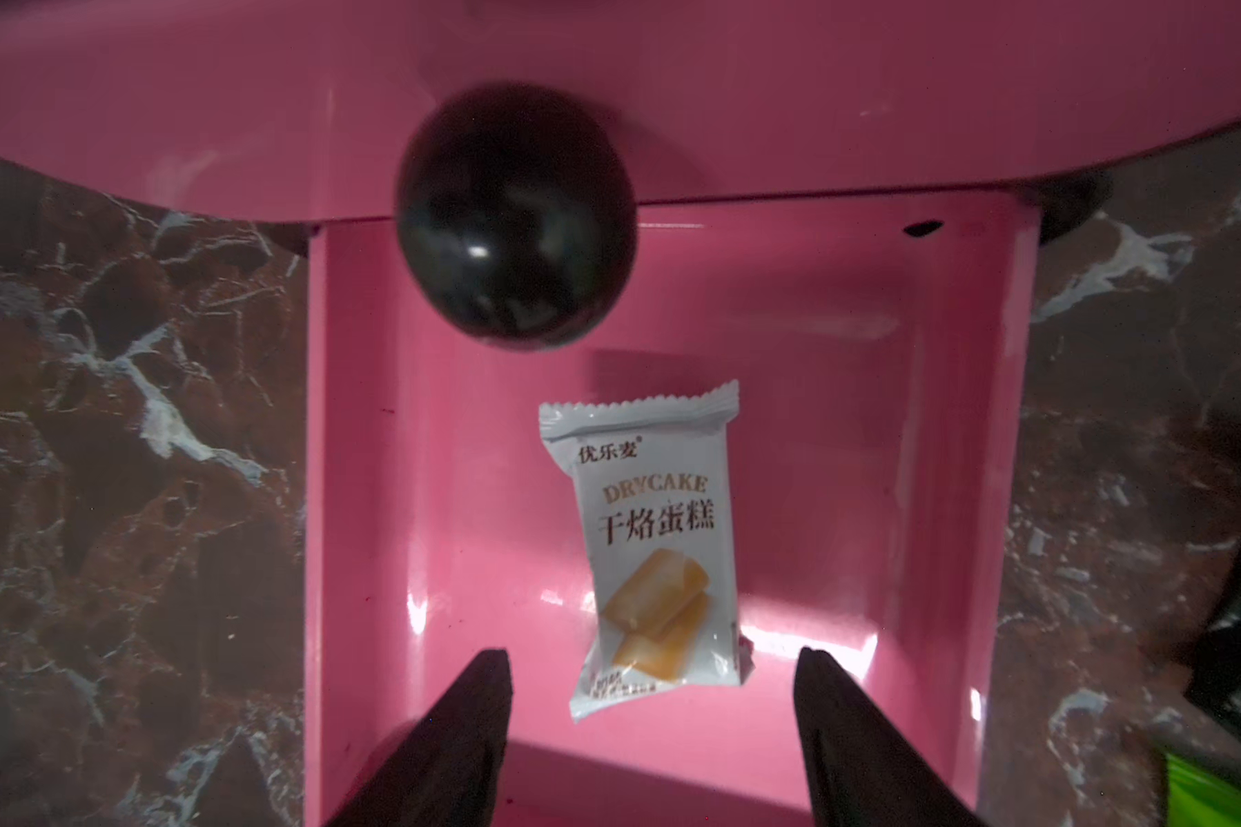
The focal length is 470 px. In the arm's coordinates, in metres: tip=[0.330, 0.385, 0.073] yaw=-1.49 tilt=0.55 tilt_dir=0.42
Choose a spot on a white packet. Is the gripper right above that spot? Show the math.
White packet: pixel (640, 453)
Where the gripper would land: (688, 583)
Gap right in the picture: about -0.009 m
Gap up in the picture: about 0.042 m
Picture right, in the arm's axes = (cos(yaw), sin(yaw)) = (cos(-1.49), sin(-1.49)) = (0.081, -0.997)
Picture up, in the arm's axes = (-sin(yaw), cos(yaw)) = (0.997, 0.081)
Move = gap right * picture right + gap up * picture up = -0.009 * (0.081, -0.997) + 0.042 * (0.997, 0.081) = (0.041, 0.012) m
Goal = tip + move = (0.330, 0.385) + (0.041, 0.012) = (0.371, 0.397) m
Distance to move = sqrt(0.041^2 + 0.012^2) = 0.043 m
Lined up (within 0.02 m)? 0.043 >= 0.02, so no
